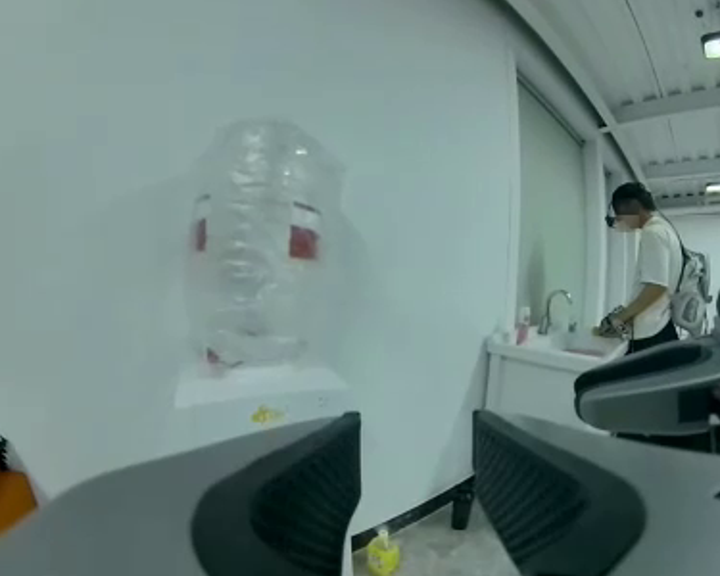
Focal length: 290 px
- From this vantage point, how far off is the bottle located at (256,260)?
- The z-distance from the camera to the bottle located at (256,260) is 18.9 inches.
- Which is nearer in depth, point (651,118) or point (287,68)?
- Weighing point (651,118) against point (287,68) for camera distance, the nearer is point (287,68).
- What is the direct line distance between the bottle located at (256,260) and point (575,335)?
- Taking depth into account, the bottle located at (256,260) and point (575,335) are 69.2 inches apart.
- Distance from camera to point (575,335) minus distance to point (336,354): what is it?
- The distance from the camera to point (575,335) exceeds that to point (336,354) by 22.6 inches.
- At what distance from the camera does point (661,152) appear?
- Point (661,152) lies at roughly 89.0 inches from the camera.
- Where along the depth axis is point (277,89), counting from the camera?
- The depth of point (277,89) is 27.7 inches.
